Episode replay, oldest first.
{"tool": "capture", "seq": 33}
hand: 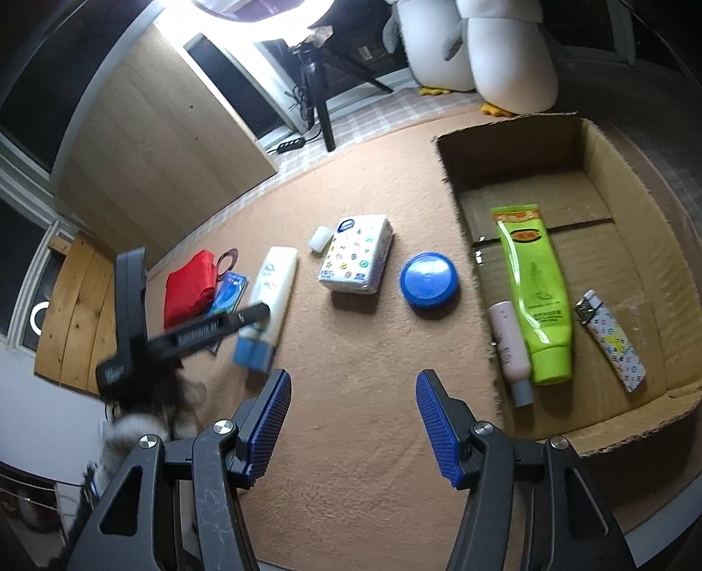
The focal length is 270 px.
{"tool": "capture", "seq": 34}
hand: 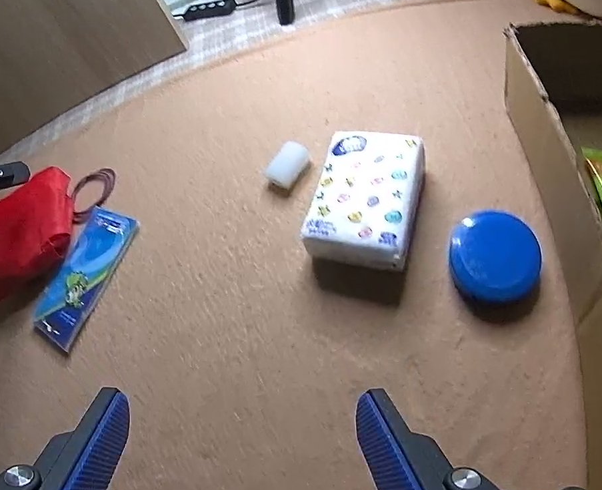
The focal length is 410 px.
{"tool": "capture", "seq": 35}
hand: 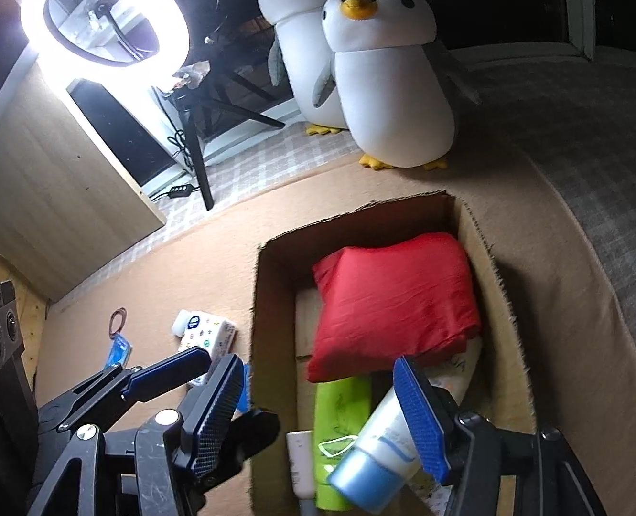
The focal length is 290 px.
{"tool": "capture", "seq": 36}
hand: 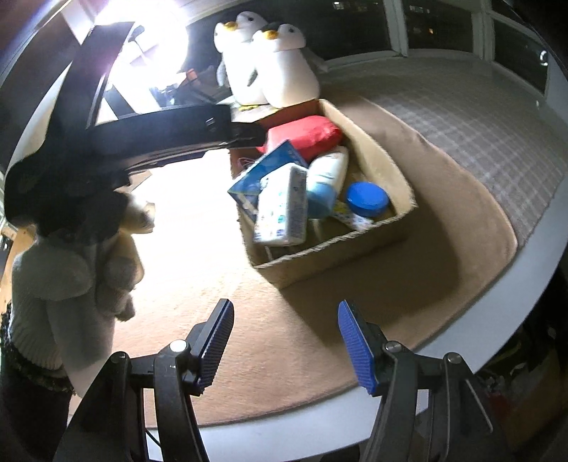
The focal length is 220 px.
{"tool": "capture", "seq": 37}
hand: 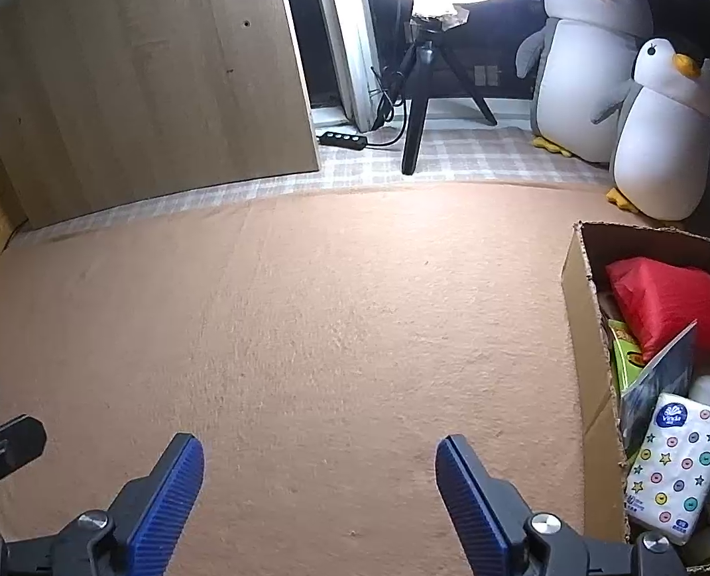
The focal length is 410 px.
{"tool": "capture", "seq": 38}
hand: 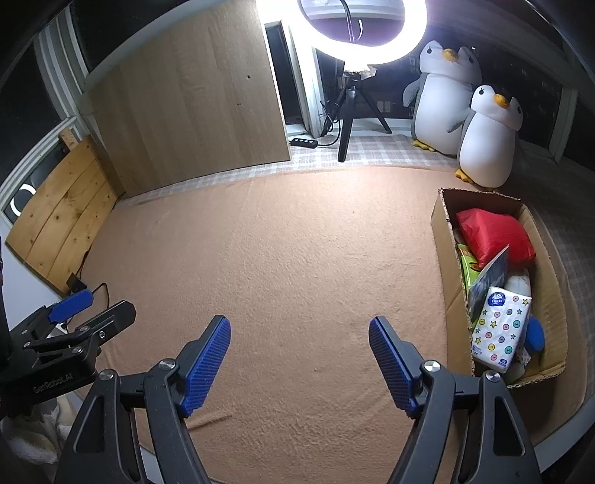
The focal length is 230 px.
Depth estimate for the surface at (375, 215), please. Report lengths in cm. 34.3
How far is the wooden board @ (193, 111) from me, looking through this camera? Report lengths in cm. 40.3
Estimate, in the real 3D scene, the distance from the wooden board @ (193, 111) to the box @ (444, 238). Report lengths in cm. 54.4
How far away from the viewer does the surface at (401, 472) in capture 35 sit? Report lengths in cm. 13.4
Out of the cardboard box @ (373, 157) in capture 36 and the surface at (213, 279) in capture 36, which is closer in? cardboard box @ (373, 157) in capture 36
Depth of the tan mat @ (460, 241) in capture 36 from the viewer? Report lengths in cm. 19.6
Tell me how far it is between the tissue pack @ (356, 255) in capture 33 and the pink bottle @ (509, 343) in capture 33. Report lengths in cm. 14.8
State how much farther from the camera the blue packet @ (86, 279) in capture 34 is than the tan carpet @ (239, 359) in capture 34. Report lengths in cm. 5.5
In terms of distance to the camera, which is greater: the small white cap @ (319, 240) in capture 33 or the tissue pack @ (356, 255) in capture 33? small white cap
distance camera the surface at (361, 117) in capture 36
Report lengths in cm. 34.6
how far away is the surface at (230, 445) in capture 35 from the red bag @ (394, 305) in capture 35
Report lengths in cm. 13.1
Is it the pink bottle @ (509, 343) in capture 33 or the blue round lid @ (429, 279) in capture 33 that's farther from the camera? blue round lid
